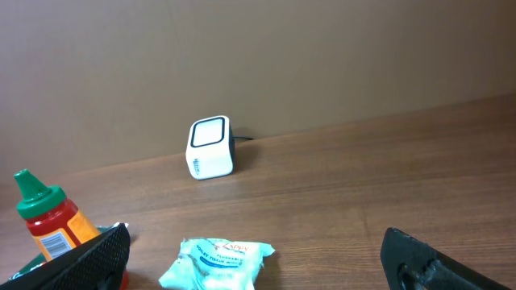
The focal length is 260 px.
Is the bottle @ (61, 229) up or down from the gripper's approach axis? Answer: Down.
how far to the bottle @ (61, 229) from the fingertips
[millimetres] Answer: 267 millimetres.
